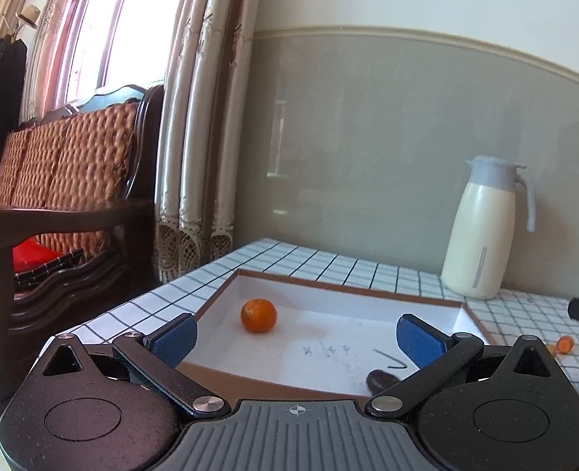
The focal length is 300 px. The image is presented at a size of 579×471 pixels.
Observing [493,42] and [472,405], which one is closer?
[472,405]

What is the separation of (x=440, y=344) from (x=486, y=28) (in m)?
0.795

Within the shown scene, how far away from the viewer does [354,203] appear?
68.9 centimetres

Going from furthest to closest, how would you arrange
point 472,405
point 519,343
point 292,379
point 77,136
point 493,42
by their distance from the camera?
point 77,136 → point 493,42 → point 292,379 → point 519,343 → point 472,405

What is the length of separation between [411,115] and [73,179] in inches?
39.38

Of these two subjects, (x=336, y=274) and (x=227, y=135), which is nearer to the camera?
(x=336, y=274)

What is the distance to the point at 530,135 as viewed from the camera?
0.503 metres

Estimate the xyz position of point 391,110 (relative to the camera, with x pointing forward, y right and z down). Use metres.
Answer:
(0.622, 0.228, -0.285)

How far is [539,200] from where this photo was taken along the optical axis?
1.700 ft

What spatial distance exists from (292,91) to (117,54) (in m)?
1.036

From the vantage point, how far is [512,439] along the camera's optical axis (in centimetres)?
3.8

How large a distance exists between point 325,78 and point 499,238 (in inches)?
20.74

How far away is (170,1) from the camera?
92.0 centimetres

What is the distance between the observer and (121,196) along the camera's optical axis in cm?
72.6

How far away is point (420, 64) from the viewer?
57.4 centimetres

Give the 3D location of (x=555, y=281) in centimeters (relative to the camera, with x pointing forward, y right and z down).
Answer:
(52.1, 64.6, 10.7)

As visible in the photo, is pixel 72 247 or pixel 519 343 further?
pixel 72 247

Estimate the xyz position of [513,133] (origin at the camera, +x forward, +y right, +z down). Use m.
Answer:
(0.520, 0.501, -0.233)

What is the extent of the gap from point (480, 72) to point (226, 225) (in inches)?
28.38

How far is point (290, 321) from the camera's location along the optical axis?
377 mm

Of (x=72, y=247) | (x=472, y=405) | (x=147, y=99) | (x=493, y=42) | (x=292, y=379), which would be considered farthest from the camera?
(x=72, y=247)

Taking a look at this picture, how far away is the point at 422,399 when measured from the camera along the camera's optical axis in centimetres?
6.0

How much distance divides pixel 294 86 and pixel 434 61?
348 mm
